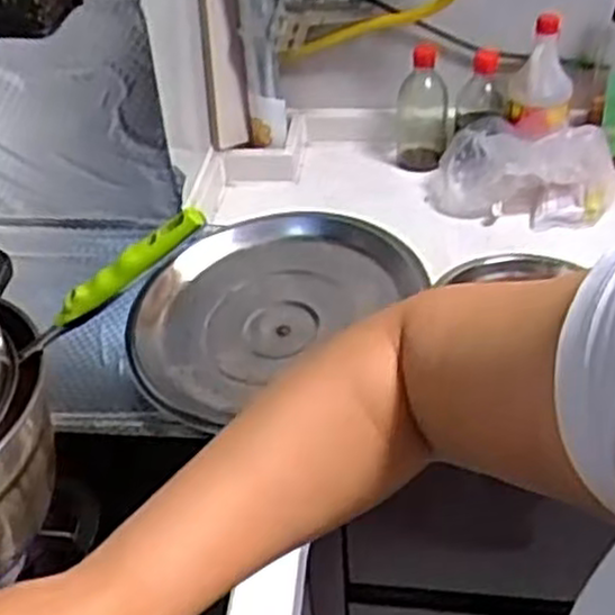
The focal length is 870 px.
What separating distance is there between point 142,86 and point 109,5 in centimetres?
11.9

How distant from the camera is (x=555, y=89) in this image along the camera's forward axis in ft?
4.235

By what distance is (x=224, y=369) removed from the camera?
1.083 m

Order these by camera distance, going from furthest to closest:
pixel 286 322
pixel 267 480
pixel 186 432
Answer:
pixel 286 322 > pixel 186 432 > pixel 267 480

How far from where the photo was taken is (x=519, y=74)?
1325 mm

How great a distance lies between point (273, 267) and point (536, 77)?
0.478 m

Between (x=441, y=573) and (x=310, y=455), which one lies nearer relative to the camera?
(x=310, y=455)

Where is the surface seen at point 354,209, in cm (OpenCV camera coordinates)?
(7.9, -16.4, 146.5)

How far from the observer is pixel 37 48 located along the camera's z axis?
1227mm

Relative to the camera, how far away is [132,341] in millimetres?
1187

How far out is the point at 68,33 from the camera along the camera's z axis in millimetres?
1207

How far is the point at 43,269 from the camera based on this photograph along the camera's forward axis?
1.431 m

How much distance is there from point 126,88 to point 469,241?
55.9 cm

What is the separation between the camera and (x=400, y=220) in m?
1.420

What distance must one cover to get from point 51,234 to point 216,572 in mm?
1081

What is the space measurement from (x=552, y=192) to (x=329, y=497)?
937 mm

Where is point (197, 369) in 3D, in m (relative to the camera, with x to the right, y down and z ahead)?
(-0.137, 0.077, 1.082)

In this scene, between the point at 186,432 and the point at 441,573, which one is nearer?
the point at 186,432

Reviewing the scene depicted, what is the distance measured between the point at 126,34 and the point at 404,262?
521 mm

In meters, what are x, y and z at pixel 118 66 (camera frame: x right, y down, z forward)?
(-0.269, -0.342, 1.234)

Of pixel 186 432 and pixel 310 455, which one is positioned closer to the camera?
pixel 310 455

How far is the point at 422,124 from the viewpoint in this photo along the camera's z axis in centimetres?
147.1

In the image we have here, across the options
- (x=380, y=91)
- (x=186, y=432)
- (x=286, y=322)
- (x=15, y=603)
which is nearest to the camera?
(x=15, y=603)
